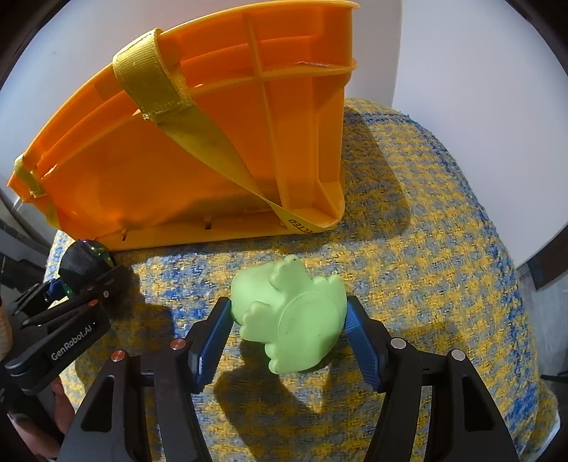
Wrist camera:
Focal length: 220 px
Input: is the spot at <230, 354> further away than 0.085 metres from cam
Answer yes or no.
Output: Yes
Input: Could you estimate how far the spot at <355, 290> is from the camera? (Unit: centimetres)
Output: 13.6 centimetres.
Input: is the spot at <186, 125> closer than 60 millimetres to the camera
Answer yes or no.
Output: No
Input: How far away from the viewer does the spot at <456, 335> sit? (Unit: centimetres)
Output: 10.8 centimetres or so.
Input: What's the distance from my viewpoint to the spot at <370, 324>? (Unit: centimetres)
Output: About 8.5 centimetres.
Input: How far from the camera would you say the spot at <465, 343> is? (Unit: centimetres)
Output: About 10.2 centimetres.
